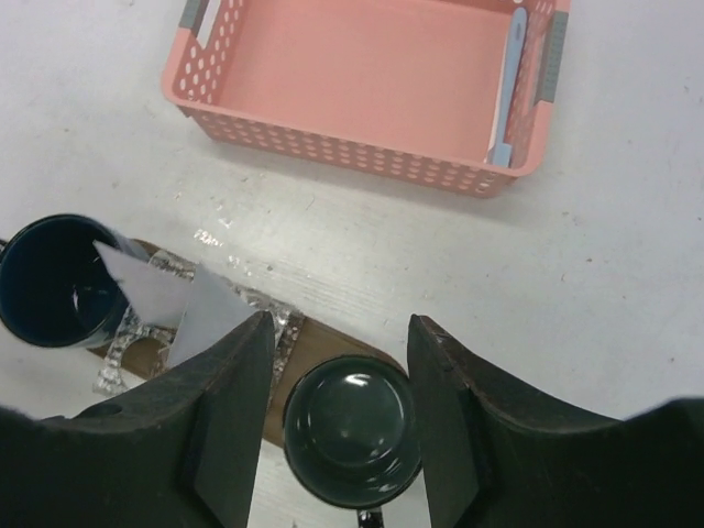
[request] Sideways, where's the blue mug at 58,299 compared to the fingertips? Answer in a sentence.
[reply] The lateral shift required before the jaws line up with the blue mug at 58,299 is 22.1 centimetres left.
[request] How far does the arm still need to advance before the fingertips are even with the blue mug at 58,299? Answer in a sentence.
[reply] The forward distance from the fingertips along the gripper's axis to the blue mug at 58,299 is 13.2 centimetres.
